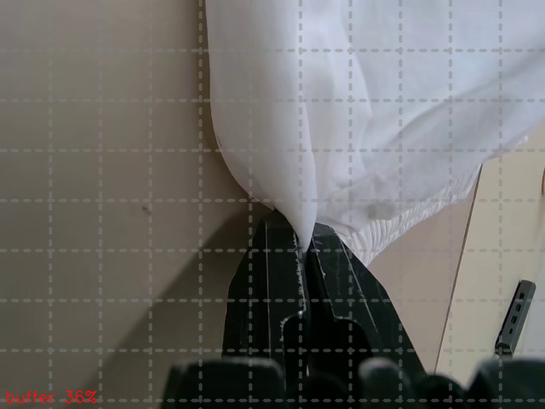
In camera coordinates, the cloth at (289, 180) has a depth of 7 cm.
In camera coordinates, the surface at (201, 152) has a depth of 8 cm.
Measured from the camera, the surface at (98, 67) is 6 cm away.
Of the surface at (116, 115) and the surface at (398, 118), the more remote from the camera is the surface at (398, 118).
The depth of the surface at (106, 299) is 7 cm.
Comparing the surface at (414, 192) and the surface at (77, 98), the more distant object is the surface at (414, 192).
